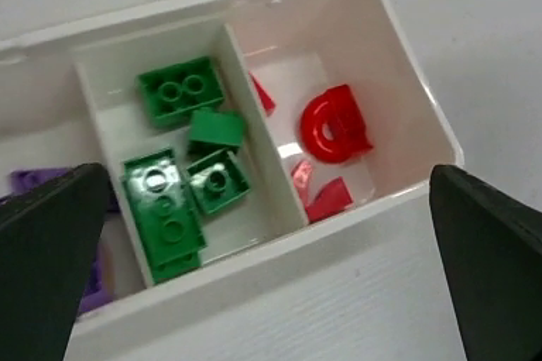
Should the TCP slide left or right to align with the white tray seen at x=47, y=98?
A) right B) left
B) left

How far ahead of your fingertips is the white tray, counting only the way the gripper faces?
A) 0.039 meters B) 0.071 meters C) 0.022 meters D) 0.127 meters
D) 0.127 meters

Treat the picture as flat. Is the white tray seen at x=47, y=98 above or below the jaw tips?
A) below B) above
B) above

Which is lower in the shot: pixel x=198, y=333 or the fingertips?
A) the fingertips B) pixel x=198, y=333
B) pixel x=198, y=333

